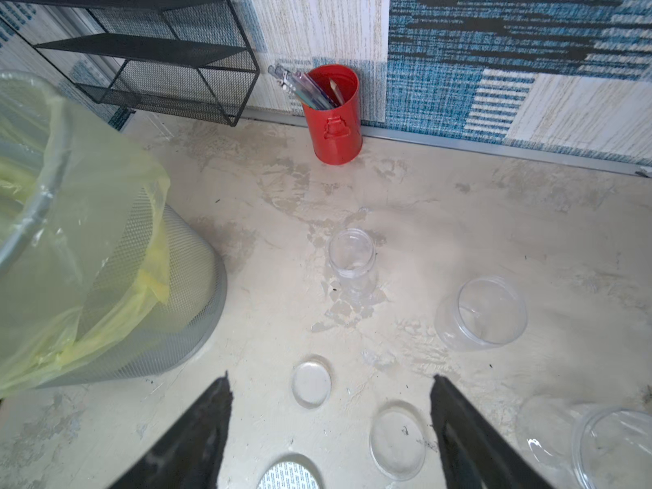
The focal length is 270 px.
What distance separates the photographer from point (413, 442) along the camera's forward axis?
0.331 metres

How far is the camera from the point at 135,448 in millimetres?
380

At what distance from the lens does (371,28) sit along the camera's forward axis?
0.398 meters

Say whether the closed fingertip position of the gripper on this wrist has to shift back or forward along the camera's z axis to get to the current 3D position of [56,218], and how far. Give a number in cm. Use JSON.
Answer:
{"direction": "forward", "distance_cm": 8.6}

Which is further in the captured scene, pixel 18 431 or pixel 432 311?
pixel 18 431

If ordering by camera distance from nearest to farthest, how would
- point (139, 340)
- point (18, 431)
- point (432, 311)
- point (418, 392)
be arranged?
point (139, 340) → point (418, 392) → point (432, 311) → point (18, 431)

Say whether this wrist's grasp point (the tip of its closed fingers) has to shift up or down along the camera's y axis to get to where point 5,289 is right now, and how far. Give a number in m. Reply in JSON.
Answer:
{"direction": "up", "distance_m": 0.024}

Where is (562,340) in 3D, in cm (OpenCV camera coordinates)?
(29.7, 11.3, 34.1)

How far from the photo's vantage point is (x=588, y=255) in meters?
0.371

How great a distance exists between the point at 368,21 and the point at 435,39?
0.098 metres

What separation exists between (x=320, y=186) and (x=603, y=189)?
1.417 feet

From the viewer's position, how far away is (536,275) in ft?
1.225

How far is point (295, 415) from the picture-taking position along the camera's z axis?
36.2 centimetres

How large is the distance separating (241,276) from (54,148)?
284 millimetres

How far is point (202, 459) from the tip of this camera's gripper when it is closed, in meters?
0.041

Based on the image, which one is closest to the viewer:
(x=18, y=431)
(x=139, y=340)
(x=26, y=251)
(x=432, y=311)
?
(x=26, y=251)

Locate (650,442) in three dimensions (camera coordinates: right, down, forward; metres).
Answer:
(0.261, 0.148, 0.218)

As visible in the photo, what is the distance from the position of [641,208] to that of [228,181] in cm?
65.5

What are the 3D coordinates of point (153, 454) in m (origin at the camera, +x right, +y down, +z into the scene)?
(-0.040, 0.046, 0.066)

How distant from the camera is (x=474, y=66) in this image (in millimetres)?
393

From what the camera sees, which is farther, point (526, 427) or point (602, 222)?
point (602, 222)

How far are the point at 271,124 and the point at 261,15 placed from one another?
6.74 inches

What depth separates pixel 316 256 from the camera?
43.9 cm

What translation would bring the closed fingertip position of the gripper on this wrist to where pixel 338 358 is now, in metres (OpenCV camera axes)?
(0.014, 0.096, 0.283)

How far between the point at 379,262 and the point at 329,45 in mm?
331

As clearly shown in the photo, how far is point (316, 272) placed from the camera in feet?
1.408

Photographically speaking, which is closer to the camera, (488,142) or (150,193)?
(150,193)
